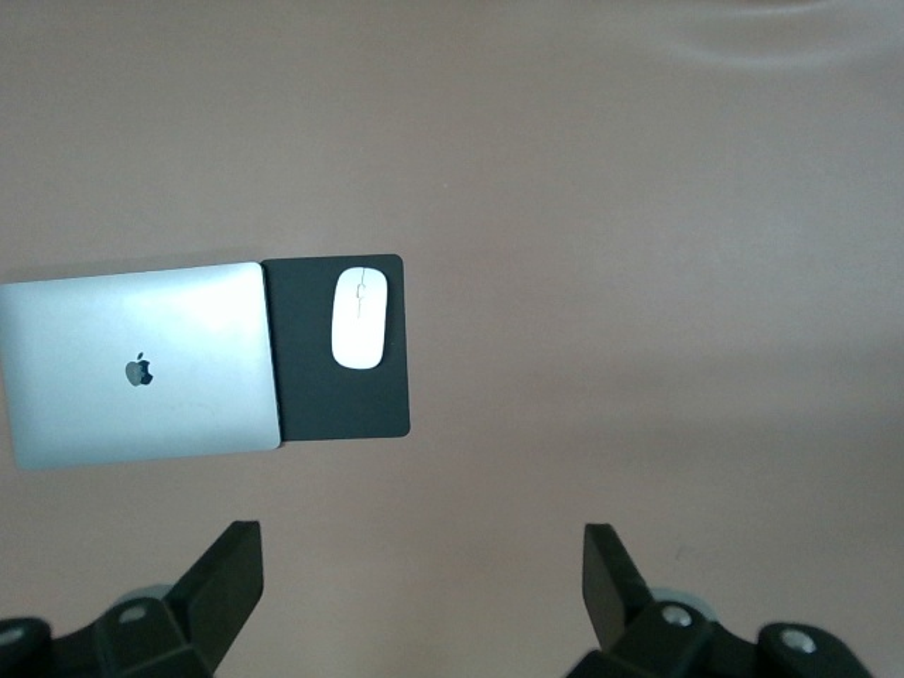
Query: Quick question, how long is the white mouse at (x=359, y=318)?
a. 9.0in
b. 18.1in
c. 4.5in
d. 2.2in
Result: c. 4.5in
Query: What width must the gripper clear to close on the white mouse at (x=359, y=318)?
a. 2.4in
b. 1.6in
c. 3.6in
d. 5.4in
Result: a. 2.4in
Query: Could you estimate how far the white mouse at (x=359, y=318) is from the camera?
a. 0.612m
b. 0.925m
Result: a. 0.612m
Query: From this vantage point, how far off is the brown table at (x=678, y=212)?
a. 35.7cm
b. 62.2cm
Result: b. 62.2cm
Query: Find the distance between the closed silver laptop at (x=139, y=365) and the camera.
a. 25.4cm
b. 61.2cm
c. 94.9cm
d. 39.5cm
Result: b. 61.2cm
